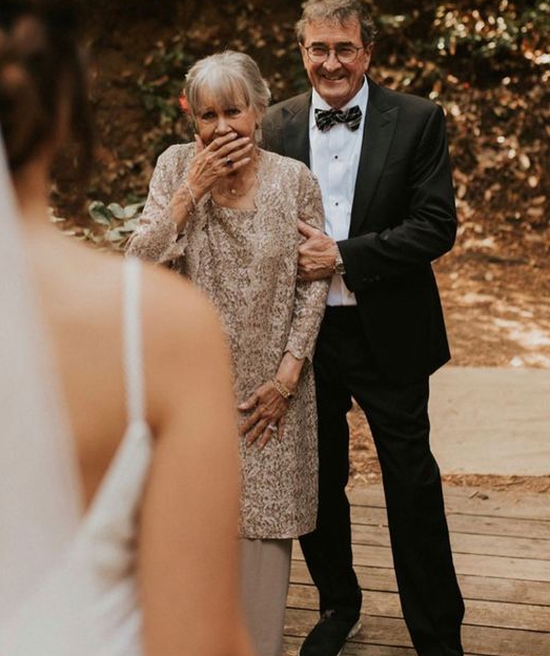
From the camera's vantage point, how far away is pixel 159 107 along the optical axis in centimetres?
835

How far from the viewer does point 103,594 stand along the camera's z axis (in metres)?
1.00

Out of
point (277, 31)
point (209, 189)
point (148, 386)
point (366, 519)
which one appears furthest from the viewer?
point (277, 31)

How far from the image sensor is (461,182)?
319 inches

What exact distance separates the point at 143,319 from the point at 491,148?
7635 mm

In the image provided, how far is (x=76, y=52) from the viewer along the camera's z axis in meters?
0.89

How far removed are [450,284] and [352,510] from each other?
3480 mm

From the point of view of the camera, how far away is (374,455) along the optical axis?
472 cm

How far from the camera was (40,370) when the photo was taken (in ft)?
2.93

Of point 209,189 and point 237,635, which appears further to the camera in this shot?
point 209,189

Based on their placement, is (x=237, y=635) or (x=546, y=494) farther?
(x=546, y=494)

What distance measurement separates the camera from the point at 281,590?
9.03 ft

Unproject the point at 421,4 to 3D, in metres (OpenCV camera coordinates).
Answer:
(1.19, -2.64, 8.36)

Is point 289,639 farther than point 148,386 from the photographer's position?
Yes

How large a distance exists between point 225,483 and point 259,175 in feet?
5.85

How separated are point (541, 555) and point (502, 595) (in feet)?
1.11

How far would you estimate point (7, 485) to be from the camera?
0.92 metres

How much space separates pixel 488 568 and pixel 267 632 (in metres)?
1.05

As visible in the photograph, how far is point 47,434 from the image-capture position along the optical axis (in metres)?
0.90

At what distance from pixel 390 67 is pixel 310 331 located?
604 cm

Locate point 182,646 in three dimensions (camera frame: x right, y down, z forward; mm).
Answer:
(-84, 290, 925)

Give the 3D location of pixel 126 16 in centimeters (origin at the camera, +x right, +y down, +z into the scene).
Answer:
(-125, -264, 860)

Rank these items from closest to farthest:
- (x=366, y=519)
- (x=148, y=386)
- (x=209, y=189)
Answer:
1. (x=148, y=386)
2. (x=209, y=189)
3. (x=366, y=519)
